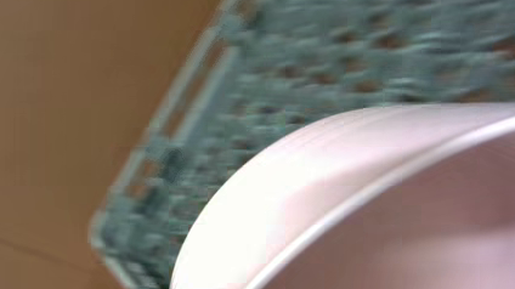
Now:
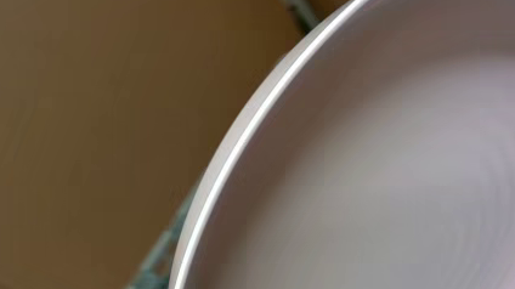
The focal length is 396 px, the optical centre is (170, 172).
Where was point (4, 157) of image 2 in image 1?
out of view
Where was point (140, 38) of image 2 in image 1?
out of view
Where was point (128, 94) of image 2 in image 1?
[73, 4]
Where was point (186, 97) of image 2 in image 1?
[147, 3]
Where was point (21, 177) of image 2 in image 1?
out of view
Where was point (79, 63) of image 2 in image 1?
out of view
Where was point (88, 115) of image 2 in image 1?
[28, 35]
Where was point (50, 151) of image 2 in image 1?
out of view
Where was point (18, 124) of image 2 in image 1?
out of view
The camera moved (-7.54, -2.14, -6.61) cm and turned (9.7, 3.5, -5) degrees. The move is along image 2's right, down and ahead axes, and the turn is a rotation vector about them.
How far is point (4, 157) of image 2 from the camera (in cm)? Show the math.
In image 1: out of view, so can't triangulate
Depth by eye ≈ 51.7 cm
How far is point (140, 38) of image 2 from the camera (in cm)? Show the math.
In image 1: out of view, so can't triangulate
Depth by eye ≈ 56.9 cm
